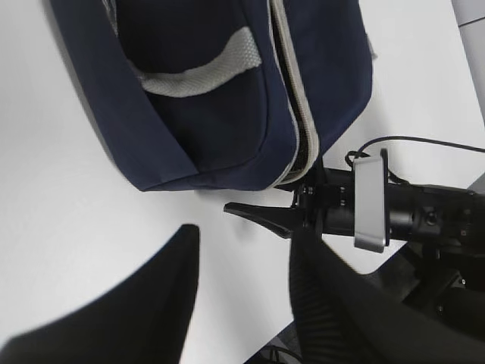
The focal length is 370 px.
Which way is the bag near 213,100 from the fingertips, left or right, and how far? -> About 19 millimetres left, I think.
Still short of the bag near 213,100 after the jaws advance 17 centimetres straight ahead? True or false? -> false
